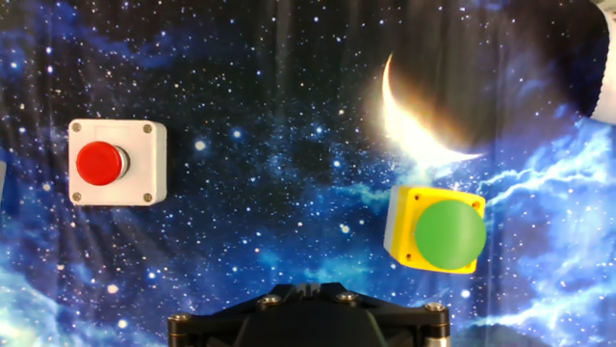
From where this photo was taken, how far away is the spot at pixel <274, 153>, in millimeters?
440 mm
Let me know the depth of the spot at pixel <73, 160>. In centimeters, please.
36.4 cm
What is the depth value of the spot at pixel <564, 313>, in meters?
0.465 m
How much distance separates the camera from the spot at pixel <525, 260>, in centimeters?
46.0 cm
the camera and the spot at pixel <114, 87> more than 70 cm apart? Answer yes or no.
no
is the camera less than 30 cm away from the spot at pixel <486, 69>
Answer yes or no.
no
